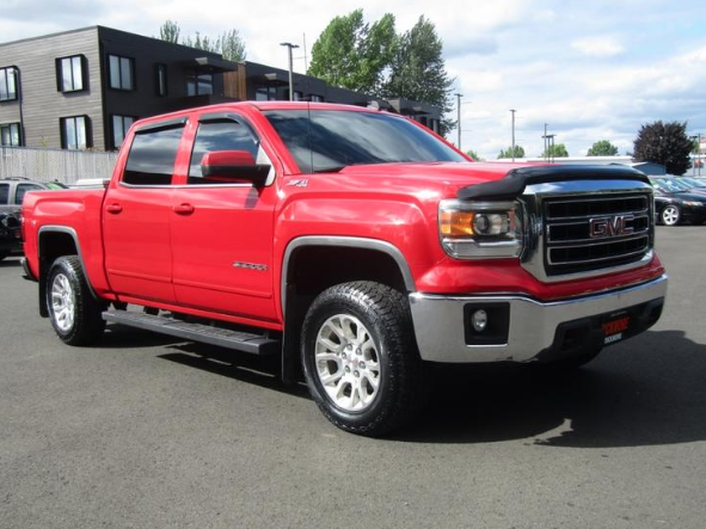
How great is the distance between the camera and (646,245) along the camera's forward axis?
15.7ft

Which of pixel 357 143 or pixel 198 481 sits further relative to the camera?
pixel 357 143

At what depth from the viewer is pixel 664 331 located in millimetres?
6972

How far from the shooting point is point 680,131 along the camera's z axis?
214 ft

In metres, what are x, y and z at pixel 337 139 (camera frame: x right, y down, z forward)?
(-0.10, -0.85, 5.02)

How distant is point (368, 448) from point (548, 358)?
1086 mm

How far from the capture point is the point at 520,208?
384 cm

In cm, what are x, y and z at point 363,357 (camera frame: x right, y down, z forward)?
(6, 53, 421)

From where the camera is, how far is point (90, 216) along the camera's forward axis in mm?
6326

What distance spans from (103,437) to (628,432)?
9.85 ft

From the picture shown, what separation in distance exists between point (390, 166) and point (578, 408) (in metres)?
1.92

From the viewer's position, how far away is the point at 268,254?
4.67 m

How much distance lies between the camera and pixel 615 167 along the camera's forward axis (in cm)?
453

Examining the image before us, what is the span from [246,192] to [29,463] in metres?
2.05

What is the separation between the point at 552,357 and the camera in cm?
388

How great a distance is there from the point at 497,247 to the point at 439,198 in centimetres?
39

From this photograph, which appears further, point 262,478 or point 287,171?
point 287,171

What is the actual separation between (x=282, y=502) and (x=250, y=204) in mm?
2058

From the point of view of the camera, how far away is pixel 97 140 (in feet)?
120

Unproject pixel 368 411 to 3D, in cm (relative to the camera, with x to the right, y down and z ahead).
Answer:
(9, 81, 411)

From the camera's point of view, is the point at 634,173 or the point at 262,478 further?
the point at 634,173
